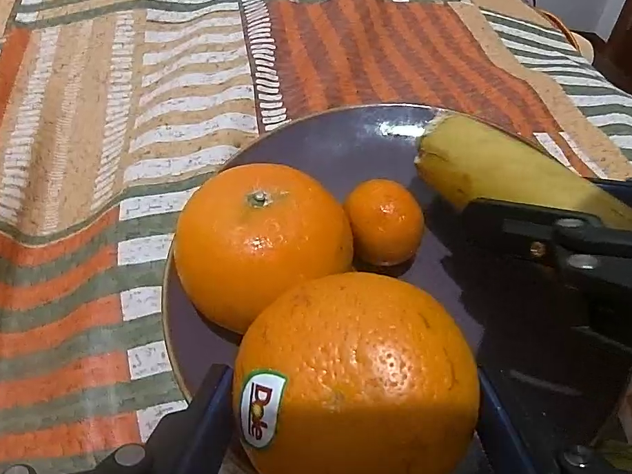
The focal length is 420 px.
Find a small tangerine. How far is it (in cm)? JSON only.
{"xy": [384, 221], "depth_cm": 15.6}
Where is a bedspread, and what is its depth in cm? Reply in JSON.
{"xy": [80, 162], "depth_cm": 20.4}
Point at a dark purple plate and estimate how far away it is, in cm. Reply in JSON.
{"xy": [335, 142], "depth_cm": 20.3}
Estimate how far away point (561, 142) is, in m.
0.237
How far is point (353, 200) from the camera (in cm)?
16.0
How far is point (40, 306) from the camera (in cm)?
15.5
